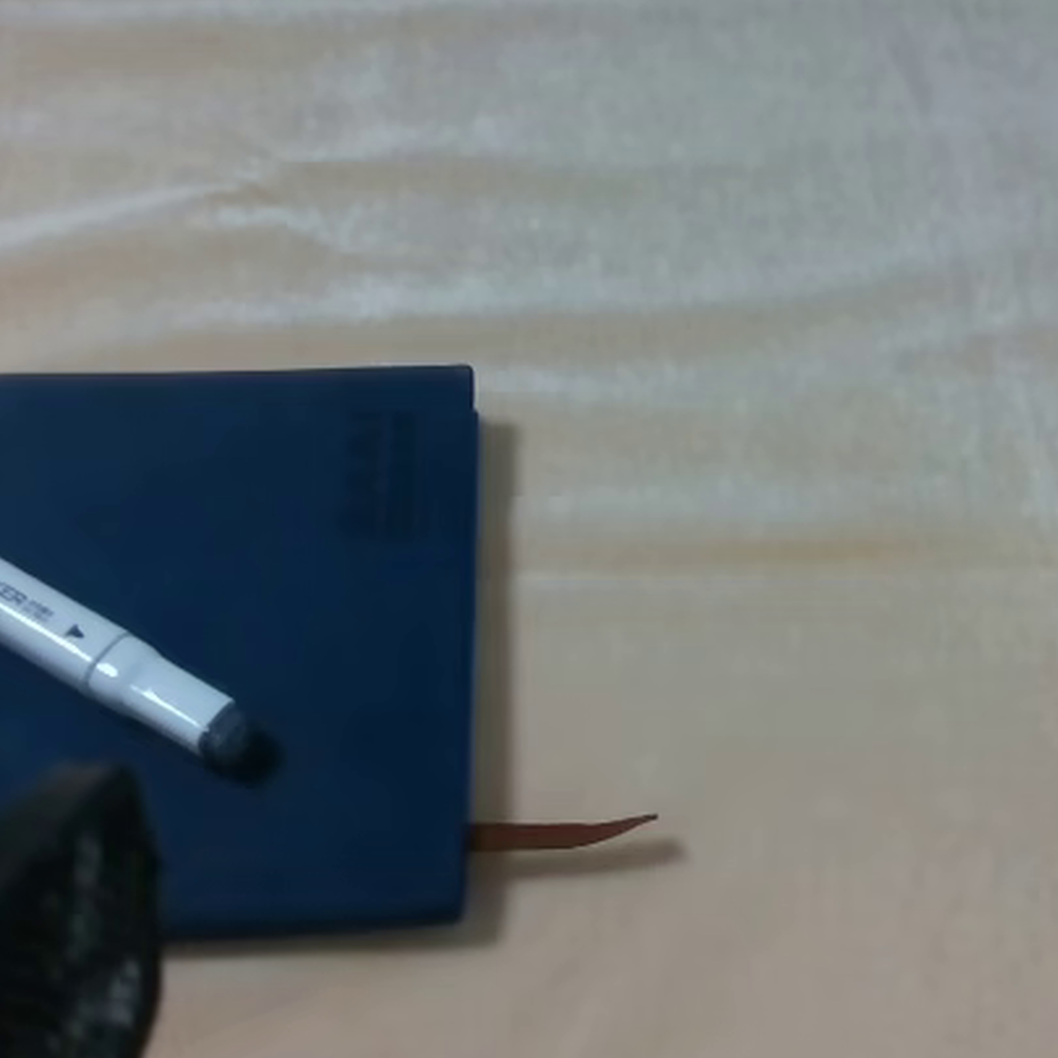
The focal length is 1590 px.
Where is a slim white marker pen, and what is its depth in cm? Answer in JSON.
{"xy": [82, 649], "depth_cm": 36.4}
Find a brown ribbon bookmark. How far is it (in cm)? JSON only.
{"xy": [487, 839], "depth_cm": 36.8}
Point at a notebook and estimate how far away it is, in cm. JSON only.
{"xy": [272, 526], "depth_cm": 40.8}
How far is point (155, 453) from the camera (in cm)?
42.0
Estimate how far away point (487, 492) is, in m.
0.439
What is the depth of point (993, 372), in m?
0.479
